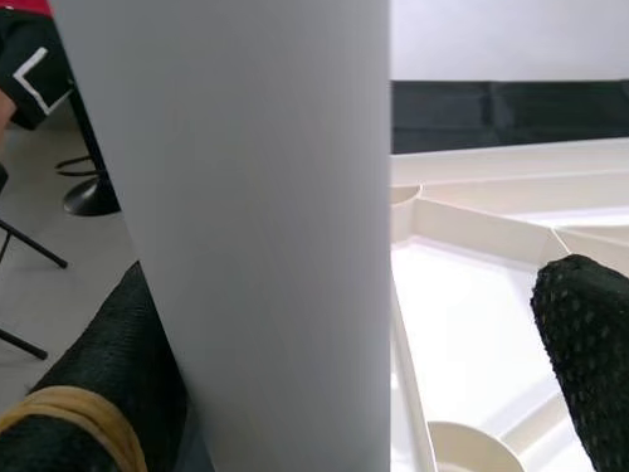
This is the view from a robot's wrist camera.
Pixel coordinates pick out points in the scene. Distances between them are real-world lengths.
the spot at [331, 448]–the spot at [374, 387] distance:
1.1 cm
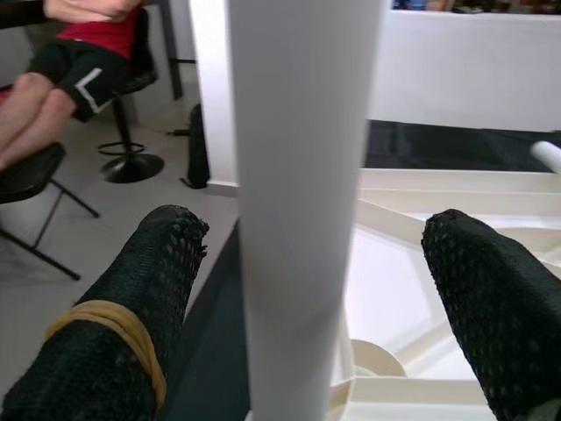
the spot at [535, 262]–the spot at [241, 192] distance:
6.9 cm
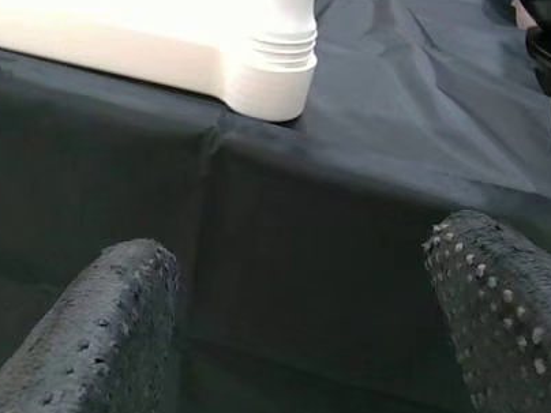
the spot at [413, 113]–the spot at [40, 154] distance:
25.8 cm
